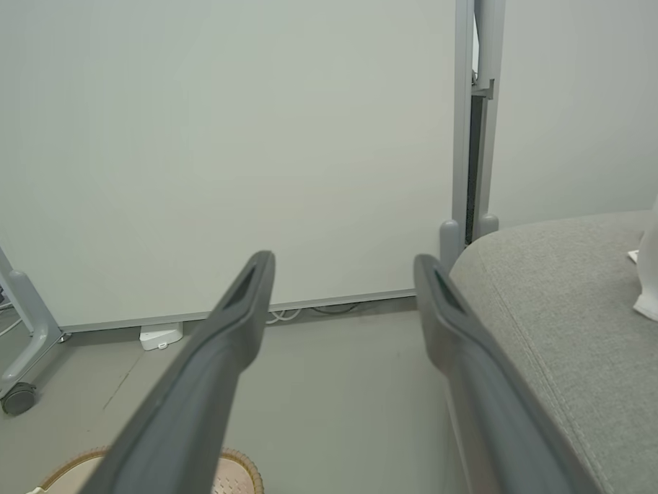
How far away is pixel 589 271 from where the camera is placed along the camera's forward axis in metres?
0.320

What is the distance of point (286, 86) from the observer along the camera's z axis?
601 mm

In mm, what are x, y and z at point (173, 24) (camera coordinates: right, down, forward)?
(-249, -355, 563)

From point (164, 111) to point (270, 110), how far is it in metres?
0.185

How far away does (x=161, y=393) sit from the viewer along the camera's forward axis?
66 mm

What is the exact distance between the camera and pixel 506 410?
0.058m

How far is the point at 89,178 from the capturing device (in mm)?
686

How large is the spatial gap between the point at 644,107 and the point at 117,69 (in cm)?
93.4

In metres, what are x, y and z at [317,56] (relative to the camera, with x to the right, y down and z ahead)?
(-0.019, -0.314, 0.578)

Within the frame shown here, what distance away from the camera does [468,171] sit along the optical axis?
67.2 centimetres

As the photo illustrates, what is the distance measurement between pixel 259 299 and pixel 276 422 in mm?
632

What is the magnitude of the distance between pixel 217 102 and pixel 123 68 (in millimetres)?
162

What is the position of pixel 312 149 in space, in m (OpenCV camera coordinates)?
(-0.032, -0.180, 0.650)

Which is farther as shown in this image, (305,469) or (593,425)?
(305,469)

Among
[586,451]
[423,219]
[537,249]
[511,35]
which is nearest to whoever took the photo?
[586,451]

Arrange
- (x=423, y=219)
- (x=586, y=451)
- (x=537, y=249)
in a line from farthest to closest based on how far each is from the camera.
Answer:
(x=423, y=219), (x=537, y=249), (x=586, y=451)

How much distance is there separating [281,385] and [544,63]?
764mm

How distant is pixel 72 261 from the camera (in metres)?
0.775

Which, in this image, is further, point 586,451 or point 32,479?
point 32,479

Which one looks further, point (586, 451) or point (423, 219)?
point (423, 219)

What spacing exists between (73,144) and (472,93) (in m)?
0.729

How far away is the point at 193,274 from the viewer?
78.4 cm

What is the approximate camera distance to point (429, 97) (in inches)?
23.70
